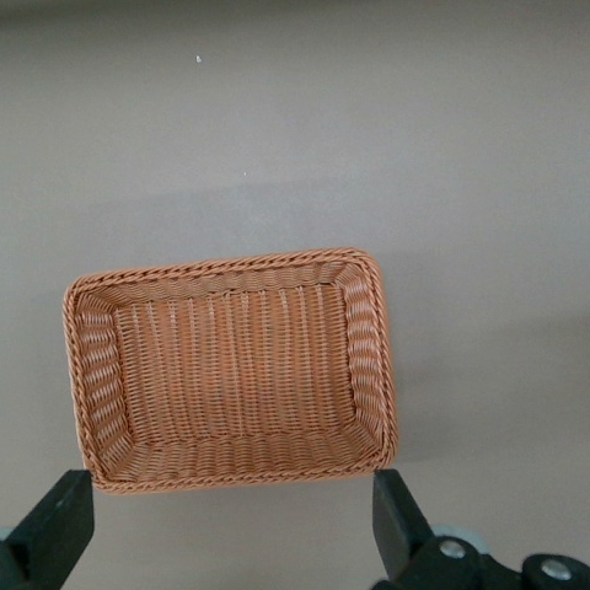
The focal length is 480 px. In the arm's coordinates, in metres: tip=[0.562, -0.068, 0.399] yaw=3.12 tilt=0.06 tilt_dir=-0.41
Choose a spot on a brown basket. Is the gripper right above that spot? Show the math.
Brown basket: pixel (234, 371)
Going straight down, the gripper lands at: (273, 331)
Error right in the picture ≈ -0.047 m
Error up in the picture ≈ -0.045 m
Picture right, in the arm's axes = (cos(yaw), sin(yaw)) = (cos(3.12), sin(3.12)) = (-1.000, 0.022)
Picture up, in the arm's axes = (-sin(yaw), cos(yaw)) = (-0.022, -1.000)
Move = error right × picture right + error up × picture up = -0.047 × (-1.000, 0.022) + (-0.045) × (-0.022, -1.000) = (0.048, 0.044) m
New position = tip + move = (0.562, -0.068) + (0.048, 0.044) = (0.610, -0.024) m
Distance to move = √(0.048² + 0.044²) = 0.065 m
Lined up (within 0.02 m)? 0.065 ≥ 0.02, so no
